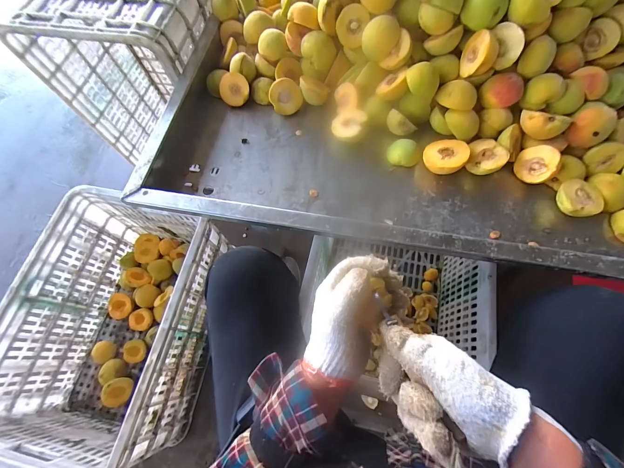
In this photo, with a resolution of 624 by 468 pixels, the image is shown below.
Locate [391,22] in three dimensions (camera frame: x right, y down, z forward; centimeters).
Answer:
(12.8, -33.8, 46.2)

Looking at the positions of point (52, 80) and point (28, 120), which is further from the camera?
point (28, 120)

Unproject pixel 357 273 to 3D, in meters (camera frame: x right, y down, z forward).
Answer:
(0.045, 0.039, 0.283)

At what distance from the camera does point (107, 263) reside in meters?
0.834

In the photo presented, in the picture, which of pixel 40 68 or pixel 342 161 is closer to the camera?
pixel 342 161

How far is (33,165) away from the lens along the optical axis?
3.360 feet

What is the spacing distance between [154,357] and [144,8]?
2.123 ft

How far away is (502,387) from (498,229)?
289 millimetres

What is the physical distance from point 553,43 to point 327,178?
0.406 m

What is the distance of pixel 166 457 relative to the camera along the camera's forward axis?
0.723 meters

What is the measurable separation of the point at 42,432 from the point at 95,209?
499 millimetres

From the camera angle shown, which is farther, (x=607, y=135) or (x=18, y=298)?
(x=18, y=298)

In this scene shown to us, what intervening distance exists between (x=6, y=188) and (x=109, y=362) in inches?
29.80

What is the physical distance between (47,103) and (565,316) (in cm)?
171.5

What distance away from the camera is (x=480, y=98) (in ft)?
1.635

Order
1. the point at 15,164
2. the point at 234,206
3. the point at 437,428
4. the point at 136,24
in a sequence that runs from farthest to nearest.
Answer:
the point at 15,164 > the point at 136,24 > the point at 234,206 > the point at 437,428

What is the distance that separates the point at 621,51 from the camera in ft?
1.564

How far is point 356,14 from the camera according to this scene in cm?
49.1

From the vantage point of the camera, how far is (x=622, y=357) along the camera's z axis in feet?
1.081

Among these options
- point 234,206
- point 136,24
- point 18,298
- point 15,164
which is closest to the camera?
point 234,206

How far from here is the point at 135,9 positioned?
21.07 inches

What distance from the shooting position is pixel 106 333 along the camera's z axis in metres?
0.828

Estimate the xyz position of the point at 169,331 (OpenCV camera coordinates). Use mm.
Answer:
(-284, 193, 576)
